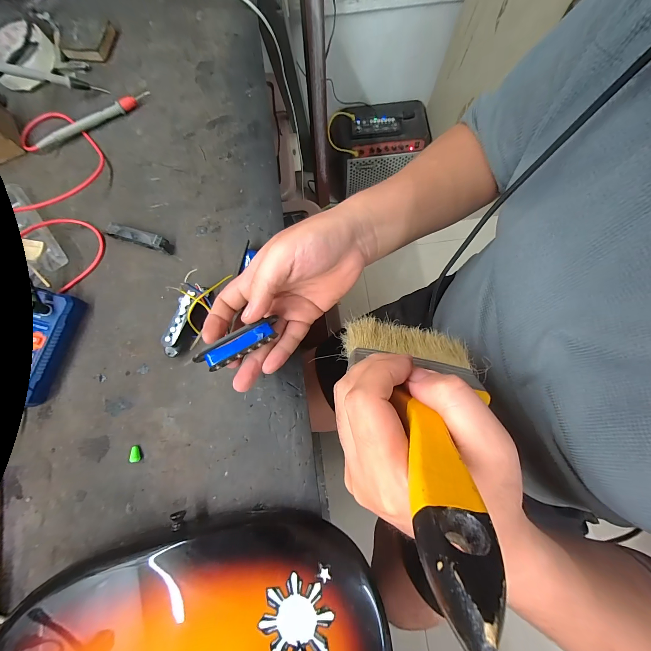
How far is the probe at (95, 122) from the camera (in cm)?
34.7
